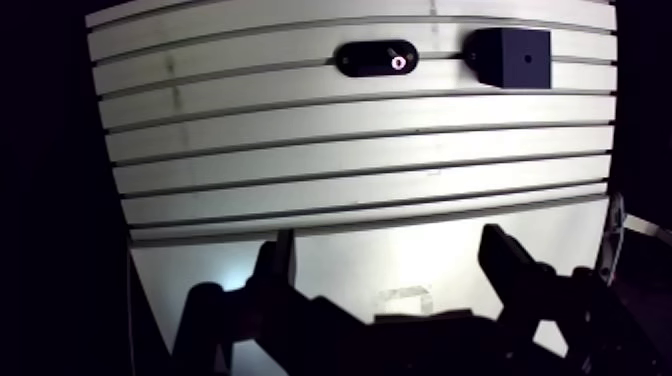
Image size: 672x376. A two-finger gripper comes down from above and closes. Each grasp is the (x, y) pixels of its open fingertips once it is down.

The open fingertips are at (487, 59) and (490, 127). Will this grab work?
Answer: No

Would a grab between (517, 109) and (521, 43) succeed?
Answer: No

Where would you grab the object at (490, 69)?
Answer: [[507, 22], [509, 91]]

